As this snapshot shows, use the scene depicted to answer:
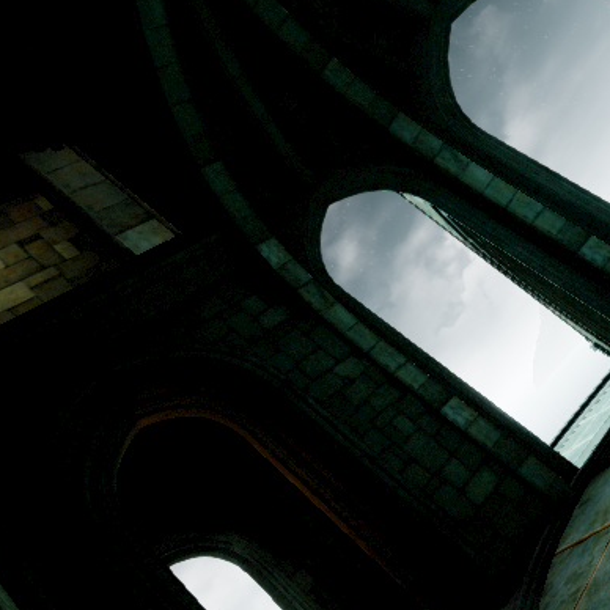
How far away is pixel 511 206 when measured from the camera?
7.71m

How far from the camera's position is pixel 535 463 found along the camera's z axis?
593cm

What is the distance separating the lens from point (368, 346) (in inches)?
272

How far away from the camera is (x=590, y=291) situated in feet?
24.0

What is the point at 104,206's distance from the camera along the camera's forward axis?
7.47 meters

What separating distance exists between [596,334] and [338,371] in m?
6.32

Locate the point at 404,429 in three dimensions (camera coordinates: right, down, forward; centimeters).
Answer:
(127, 160, 612)

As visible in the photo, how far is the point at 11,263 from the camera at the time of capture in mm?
7253

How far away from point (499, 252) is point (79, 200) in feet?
24.3

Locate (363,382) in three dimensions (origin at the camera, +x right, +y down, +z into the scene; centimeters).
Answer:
(80, 107, 655)

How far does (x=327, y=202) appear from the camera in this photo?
29.1 ft

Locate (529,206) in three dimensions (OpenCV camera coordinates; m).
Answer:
(3.39, -1.42, 7.61)

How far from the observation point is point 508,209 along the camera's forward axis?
7.72 metres

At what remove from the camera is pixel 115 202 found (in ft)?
24.8

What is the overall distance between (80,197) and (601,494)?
767 cm
